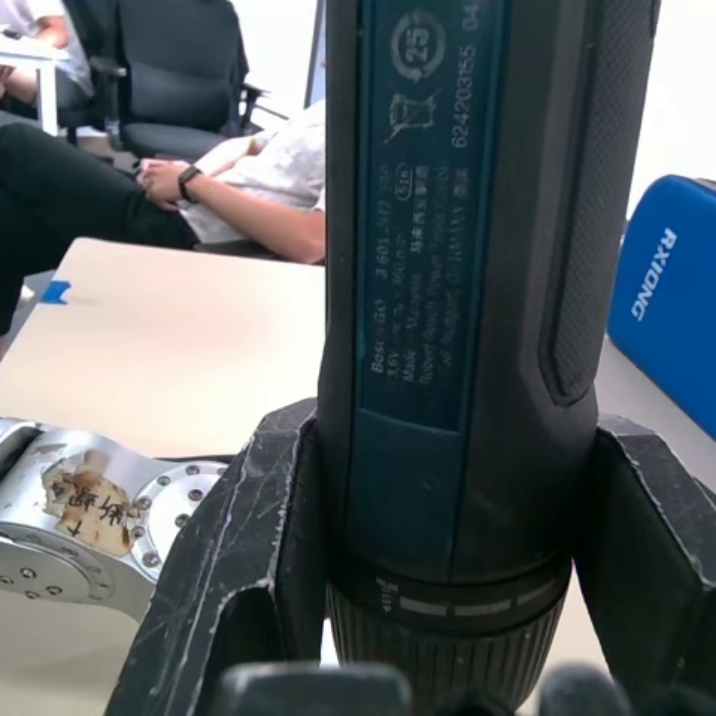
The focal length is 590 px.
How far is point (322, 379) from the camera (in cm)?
7.2
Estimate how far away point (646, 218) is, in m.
0.613
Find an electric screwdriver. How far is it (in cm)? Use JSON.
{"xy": [484, 123], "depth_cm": 5.6}
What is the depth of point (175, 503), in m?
0.211
